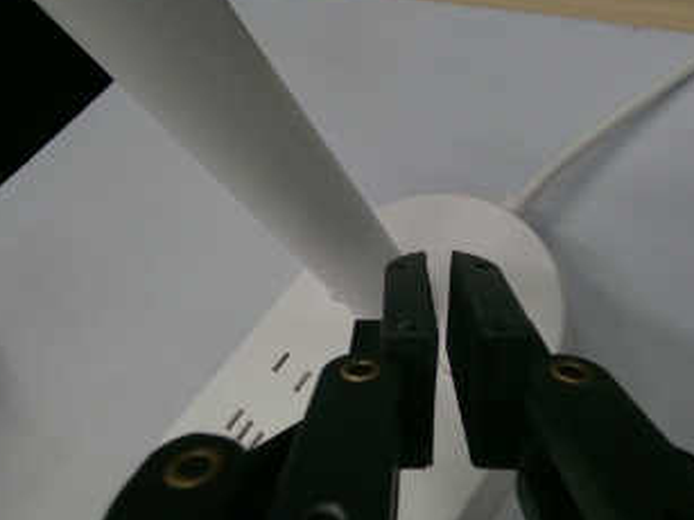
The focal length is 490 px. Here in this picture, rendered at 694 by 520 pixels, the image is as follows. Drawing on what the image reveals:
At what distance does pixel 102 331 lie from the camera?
279 mm

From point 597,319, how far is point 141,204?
281 millimetres

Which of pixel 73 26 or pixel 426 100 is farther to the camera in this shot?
pixel 426 100

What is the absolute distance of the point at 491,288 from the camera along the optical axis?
84 mm

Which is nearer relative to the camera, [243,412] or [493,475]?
[493,475]

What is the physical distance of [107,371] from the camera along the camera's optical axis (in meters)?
0.260

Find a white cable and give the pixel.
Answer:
(656, 89)

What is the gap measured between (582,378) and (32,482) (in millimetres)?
268

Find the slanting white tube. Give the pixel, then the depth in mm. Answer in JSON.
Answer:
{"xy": [236, 154], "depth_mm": 91}

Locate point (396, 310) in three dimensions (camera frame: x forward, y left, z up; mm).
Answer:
(79, -8, -8)

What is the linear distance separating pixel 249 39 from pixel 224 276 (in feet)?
0.603

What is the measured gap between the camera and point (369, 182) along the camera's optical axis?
0.803 ft

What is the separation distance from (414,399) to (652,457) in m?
0.032

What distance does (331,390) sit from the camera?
0.065 meters

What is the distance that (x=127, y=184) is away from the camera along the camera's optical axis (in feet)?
1.153

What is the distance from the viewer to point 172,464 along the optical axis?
5.7cm

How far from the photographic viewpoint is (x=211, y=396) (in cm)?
18.0

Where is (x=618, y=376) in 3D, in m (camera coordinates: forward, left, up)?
(0.149, -0.086, -0.037)

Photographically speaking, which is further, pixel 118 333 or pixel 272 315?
pixel 118 333
